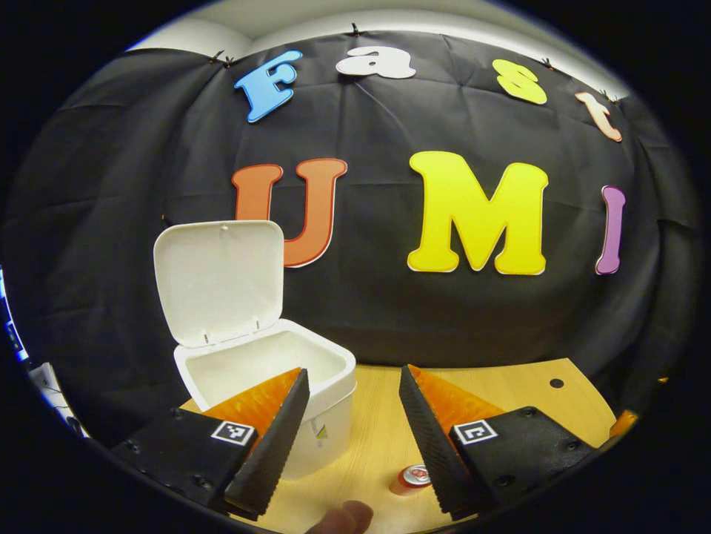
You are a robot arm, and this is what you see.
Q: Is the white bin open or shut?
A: Open, lid raised
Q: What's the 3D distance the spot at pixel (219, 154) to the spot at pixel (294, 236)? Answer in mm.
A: 386 mm
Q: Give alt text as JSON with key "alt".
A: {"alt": "Fisheye view of a two-jawed gripper over a wooden table, with colorful letters on a black cloth behind it"}
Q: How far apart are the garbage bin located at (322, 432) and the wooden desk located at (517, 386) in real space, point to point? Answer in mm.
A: 568 mm
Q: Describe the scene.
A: A gripper with two black and orange jaws reaches over a light wooden table holding a white container and a red can. Behind the table hangs a black cloth with colorful letters reading "Fast UMI". Part of a person's hand shows at the bottom edge.
